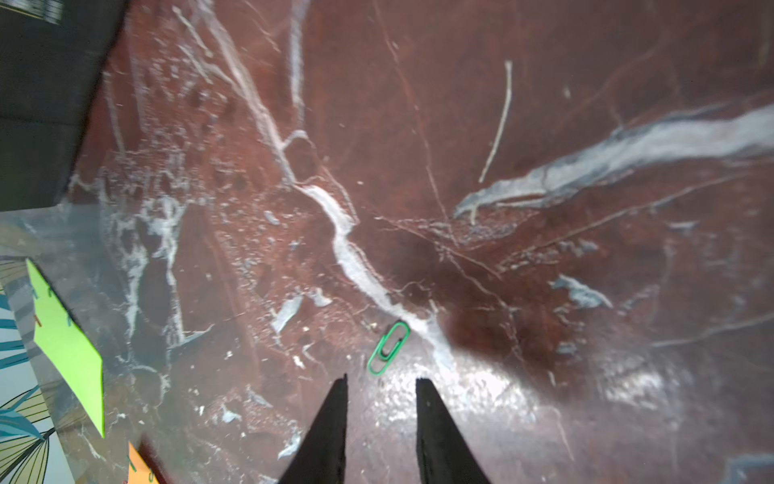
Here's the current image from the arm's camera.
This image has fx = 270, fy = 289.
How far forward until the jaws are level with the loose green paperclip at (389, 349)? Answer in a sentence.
Depth-wise, along the approach, the loose green paperclip at (389, 349) lies in front of the fingers by 26 mm.
